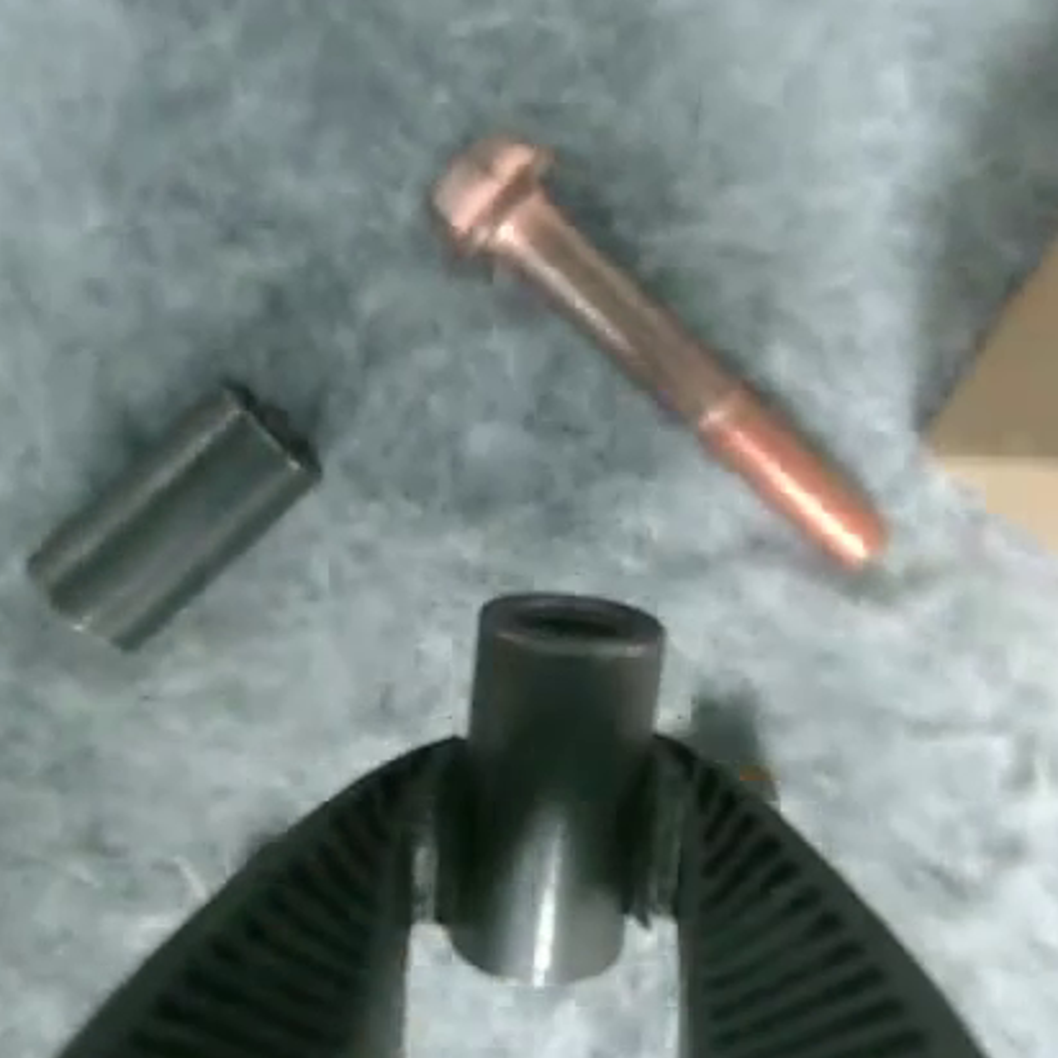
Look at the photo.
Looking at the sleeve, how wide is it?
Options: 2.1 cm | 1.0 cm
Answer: 2.1 cm
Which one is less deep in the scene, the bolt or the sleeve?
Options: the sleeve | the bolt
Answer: the sleeve
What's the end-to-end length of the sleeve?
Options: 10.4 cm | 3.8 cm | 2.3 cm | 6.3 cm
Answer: 3.8 cm
